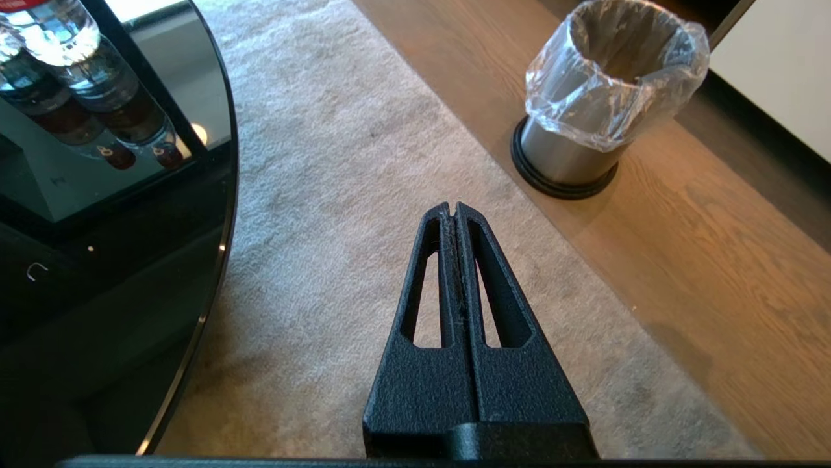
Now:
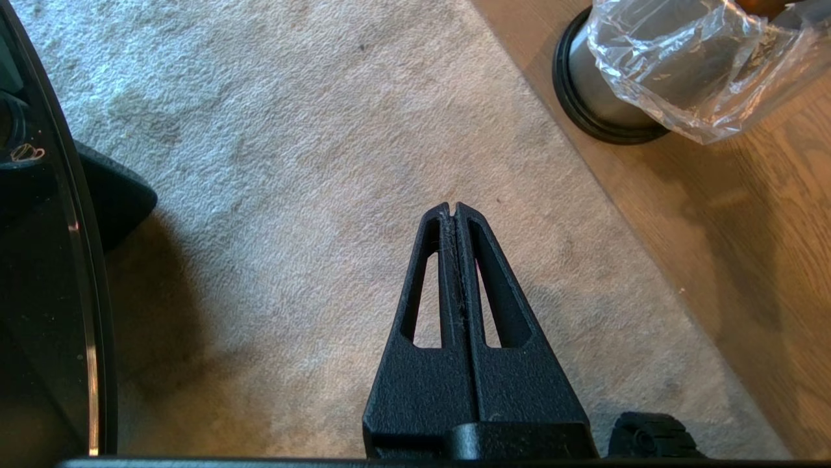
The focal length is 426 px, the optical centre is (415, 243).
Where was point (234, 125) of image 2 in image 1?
[273, 184]
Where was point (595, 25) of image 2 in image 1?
[529, 100]
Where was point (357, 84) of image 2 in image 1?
[368, 158]
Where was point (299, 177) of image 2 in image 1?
[320, 220]
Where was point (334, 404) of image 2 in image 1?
[338, 408]
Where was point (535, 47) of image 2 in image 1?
[497, 137]
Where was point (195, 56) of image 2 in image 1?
[250, 139]
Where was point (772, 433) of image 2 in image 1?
[739, 435]
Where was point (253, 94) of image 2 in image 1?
[290, 163]
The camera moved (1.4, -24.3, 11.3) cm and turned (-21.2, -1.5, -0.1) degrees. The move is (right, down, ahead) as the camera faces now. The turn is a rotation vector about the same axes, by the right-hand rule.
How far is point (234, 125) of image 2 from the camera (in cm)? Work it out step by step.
Match in image 1: (273, 184)
Lens distortion: small
Without the rotation = (273, 184) rotated by (21.2, 1.5, 0.1) degrees = (268, 7)
Parallax in y = 7 − 125 = -118 px
Pixels from centre = 7 − 243 = -236 px
Depth = (focal length × move down − pixels from centre × move ahead) / parallax = (426 × (-24.3) − (-236) × 11.3) / (-118) = (-10351.8 − (-2666.8)) / (-118) = -7685 / (-118) = 65.1 cm
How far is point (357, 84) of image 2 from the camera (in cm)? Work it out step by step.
Match in image 1: (368, 158)
Lens distortion: small
Without the rotation = (368, 158) rotated by (21.2, 1.5, 0.1) degrees = (373, -28)
Parallax in y = -28 − 84 = -112 px
Pixels from centre = -28 − 243 = -271 px
Depth = (focal length × move down − pixels from centre × move ahead) / parallax = (426 × (-24.3) − (-271) × 11.3) / (-112) = (-10351.8 − (-3062.3)) / (-112) = -7289.5 / (-112) = 65.1 cm
